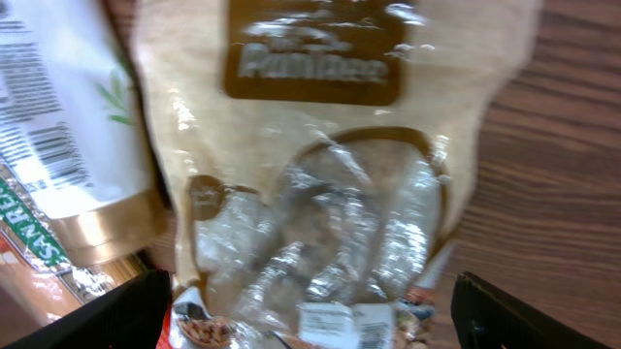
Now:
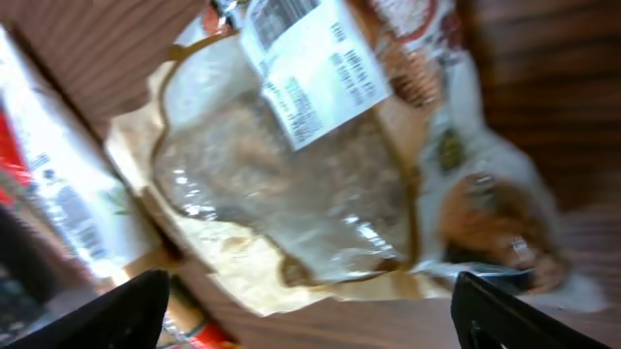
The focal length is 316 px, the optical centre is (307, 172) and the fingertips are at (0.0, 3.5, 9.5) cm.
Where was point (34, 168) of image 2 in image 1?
out of view
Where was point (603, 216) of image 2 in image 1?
out of view
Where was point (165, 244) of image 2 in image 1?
[158, 188]
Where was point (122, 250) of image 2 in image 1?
[108, 178]
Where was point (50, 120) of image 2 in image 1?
out of view
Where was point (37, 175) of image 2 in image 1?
out of view
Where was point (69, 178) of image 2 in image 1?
[38, 32]
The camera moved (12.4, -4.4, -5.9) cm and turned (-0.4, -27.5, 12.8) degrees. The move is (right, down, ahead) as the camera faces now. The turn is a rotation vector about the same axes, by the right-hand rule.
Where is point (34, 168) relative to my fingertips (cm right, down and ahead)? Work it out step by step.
Match in image 1: out of view, so can't triangulate
Estimated depth: about 24.6 cm
Right of the camera: about -21.6 cm
Down from the camera: about -0.4 cm
From the fingertips = (right, down, depth) - fingertips = (-21.6, -0.4, 24.6) - (0.0, 3.5, 9.5) = (-21.6, -3.9, 15.1) cm
Would closing now pinch that exact spot? no
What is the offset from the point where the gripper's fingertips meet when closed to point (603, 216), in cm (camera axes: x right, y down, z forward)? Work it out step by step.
Match in image 1: out of view, so can't triangulate
Estimated depth: about 10.1 cm
Right of the camera = (x - centre x) * depth / focal length = (603 - 307) * 10.1 / 316 = 9.5 cm
Down from the camera = (y - centre y) * depth / focal length = (216 - 172) * 10.1 / 316 = 1.4 cm
From the fingertips = (right, down, depth) - fingertips = (9.5, 1.4, 10.1) - (0.0, 3.5, 9.5) = (9.5, -2.1, 0.6) cm
Would closing now pinch that exact spot? no
